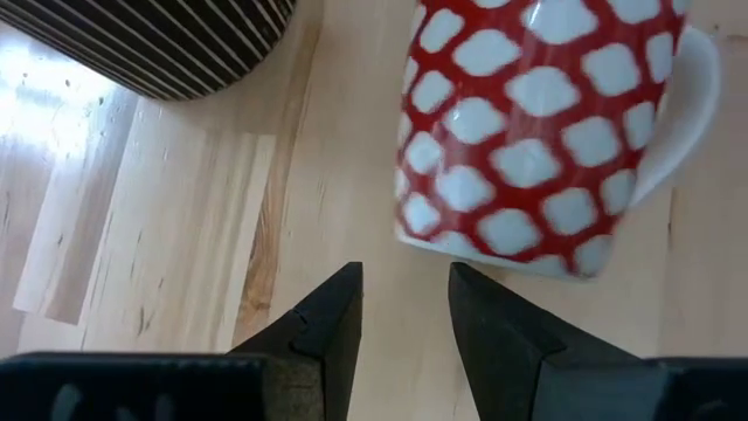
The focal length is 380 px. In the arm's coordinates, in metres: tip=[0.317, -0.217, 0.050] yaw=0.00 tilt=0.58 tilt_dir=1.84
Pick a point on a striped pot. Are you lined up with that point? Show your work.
Striped pot: at (175, 47)
Where the gripper would land: (423, 284)
Error right in the picture: about -0.101 m
Error up in the picture: about 0.100 m
Picture right, in the arm's axes = (cos(yaw), sin(yaw)) = (cos(0.00), sin(0.00)) = (1.000, 0.000)
Picture up, in the arm's axes = (-sin(yaw), cos(yaw)) = (0.000, 1.000)
Move = error right * picture right + error up * picture up = -0.101 * (1.000, 0.000) + 0.100 * (0.000, 1.000) = (-0.101, 0.100) m
New position = tip + move = (0.317, -0.217) + (-0.101, 0.100) = (0.216, -0.117) m
Distance to move = sqrt((-0.101)^2 + 0.100^2) = 0.142 m
Lined up (within 0.02 m)? 0.142 >= 0.02, so no
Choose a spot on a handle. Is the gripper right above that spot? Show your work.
Handle: at (694, 88)
Where the gripper would land: (423, 284)
Error right in the picture: about 0.113 m
Error up in the picture: about 0.078 m
Picture right, in the arm's axes = (cos(yaw), sin(yaw)) = (cos(0.00), sin(0.00)) = (1.000, 0.000)
Picture up, in the arm's axes = (-sin(yaw), cos(yaw)) = (0.000, 1.000)
Move = error right * picture right + error up * picture up = 0.113 * (1.000, 0.000) + 0.078 * (0.000, 1.000) = (0.113, 0.078) m
New position = tip + move = (0.317, -0.217) + (0.113, 0.078) = (0.430, -0.139) m
Distance to move = sqrt(0.113^2 + 0.078^2) = 0.137 m
Lined up (within 0.02 m)? 0.137 >= 0.02, so no
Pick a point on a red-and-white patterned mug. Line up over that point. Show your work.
Red-and-white patterned mug: at (539, 74)
Where the gripper would land: (423, 284)
Error right in the picture: about 0.035 m
Error up in the picture: about 0.050 m
Picture right, in the arm's axes = (cos(yaw), sin(yaw)) = (cos(0.00), sin(0.00)) = (1.000, 0.000)
Picture up, in the arm's axes = (-sin(yaw), cos(yaw)) = (0.000, 1.000)
Move = error right * picture right + error up * picture up = 0.035 * (1.000, 0.000) + 0.050 * (0.000, 1.000) = (0.035, 0.050) m
New position = tip + move = (0.317, -0.217) + (0.035, 0.050) = (0.352, -0.167) m
Distance to move = sqrt(0.035^2 + 0.050^2) = 0.061 m
Lined up already (within 0.02 m)? 0.061 >= 0.02, so no
